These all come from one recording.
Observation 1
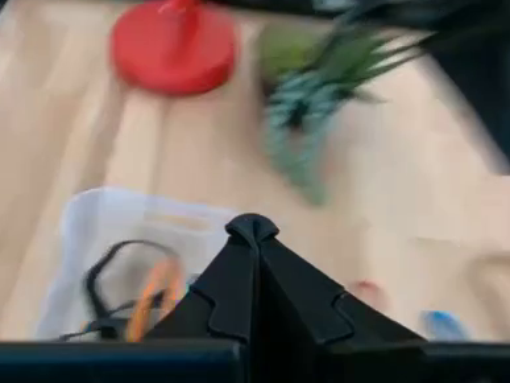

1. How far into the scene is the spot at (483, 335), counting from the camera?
14.0in
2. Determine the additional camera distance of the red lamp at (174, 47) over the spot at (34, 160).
2.8in
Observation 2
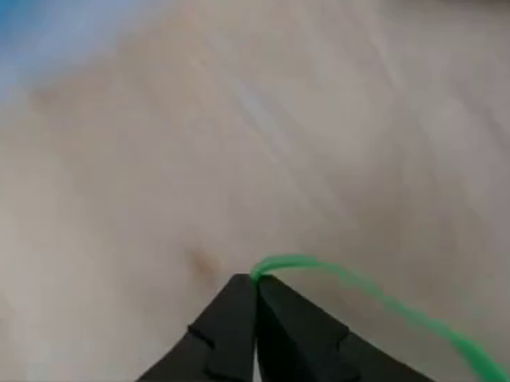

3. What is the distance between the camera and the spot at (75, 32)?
5.8in
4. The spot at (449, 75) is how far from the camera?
4.6in
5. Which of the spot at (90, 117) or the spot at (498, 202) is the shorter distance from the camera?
The spot at (498, 202)
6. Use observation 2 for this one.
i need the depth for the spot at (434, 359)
4.4in
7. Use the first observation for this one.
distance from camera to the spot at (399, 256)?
15.1in
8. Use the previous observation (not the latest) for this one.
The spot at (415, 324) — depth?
13.9in
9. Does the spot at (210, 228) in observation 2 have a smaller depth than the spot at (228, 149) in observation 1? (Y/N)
Y
